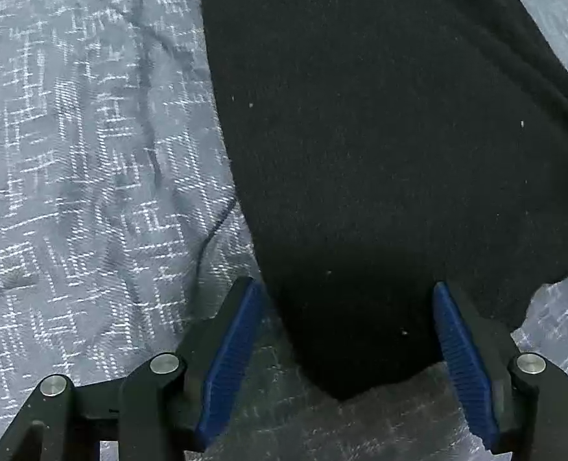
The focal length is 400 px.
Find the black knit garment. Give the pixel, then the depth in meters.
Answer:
(356, 73), 0.152 meters

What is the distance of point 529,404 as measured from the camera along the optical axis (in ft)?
0.20

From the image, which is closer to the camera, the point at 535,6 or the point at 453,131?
the point at 453,131

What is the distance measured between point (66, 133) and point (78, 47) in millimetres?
49

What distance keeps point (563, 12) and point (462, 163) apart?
0.30 metres

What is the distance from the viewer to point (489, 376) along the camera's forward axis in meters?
0.07

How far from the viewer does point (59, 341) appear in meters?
0.13

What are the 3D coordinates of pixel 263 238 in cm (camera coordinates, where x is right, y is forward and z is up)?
(-0.7, 13.9, -0.3)

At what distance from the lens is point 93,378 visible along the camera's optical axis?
5.07 inches

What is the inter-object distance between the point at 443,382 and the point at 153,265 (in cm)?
12.9

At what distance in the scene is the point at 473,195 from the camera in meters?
0.15

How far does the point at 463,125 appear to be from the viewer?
0.16 meters

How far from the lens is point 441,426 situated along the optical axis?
15.1cm

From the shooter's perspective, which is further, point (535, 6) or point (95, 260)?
point (535, 6)

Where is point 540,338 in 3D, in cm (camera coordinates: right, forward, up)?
(12.6, 17.0, -5.9)

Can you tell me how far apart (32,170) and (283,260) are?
11.2 cm

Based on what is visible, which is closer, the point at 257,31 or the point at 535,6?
the point at 257,31

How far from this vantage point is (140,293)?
0.481ft
